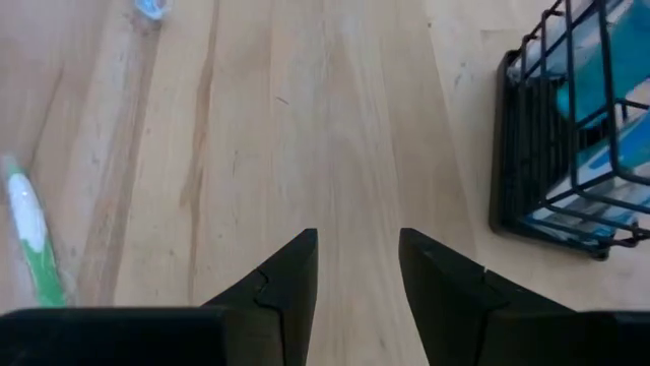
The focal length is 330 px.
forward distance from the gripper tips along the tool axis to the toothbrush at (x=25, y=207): 9.4 centimeters
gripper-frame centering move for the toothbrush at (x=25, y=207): 20.5 centimeters to the left / 3.2 centimeters down
